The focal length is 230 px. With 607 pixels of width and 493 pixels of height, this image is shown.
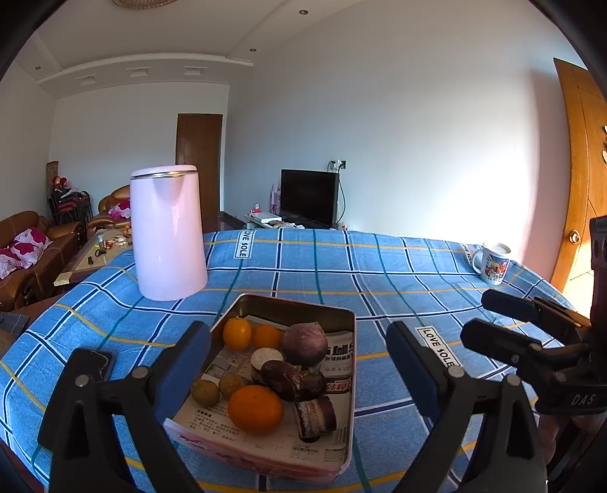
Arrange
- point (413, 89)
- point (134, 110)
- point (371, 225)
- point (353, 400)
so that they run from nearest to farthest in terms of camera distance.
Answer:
1. point (353, 400)
2. point (413, 89)
3. point (371, 225)
4. point (134, 110)

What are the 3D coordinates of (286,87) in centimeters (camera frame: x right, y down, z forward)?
(-11.5, -200.2, 216.1)

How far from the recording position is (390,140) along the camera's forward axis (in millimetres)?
1378

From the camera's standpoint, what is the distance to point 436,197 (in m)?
1.22

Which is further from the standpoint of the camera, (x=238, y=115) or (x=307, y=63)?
(x=238, y=115)

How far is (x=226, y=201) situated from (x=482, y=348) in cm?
452.8

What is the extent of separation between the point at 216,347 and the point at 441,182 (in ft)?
4.81

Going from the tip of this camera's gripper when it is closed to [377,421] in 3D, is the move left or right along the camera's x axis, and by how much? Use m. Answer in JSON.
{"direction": "right", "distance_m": 0.077}

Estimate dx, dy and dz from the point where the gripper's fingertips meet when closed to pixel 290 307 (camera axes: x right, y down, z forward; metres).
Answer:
(-0.008, 0.026, 0.160)

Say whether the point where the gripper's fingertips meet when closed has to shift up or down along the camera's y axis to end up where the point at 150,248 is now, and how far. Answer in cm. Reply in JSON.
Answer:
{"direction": "up", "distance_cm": 5.1}

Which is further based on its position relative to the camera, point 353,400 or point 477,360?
point 477,360

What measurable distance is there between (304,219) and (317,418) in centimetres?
198.3

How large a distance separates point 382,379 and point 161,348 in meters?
0.26

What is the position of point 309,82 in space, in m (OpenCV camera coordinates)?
(0.131, -1.799, 1.857)

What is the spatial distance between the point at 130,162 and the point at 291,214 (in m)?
3.15

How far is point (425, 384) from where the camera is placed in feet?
0.22

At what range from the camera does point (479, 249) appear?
0.50 m

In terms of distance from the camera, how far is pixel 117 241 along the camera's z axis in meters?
1.48

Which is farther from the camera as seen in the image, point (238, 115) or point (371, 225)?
point (238, 115)

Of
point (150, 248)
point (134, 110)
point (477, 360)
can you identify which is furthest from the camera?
point (134, 110)

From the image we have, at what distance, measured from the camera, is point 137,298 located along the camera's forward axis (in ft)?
1.09

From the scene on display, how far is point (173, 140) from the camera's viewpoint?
10.940ft

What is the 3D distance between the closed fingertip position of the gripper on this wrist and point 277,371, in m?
0.08

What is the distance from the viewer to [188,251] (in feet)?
1.16

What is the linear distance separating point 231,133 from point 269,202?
1.93 metres

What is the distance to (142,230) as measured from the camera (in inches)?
11.76

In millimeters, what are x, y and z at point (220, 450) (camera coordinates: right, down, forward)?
(-53, 132, 113)
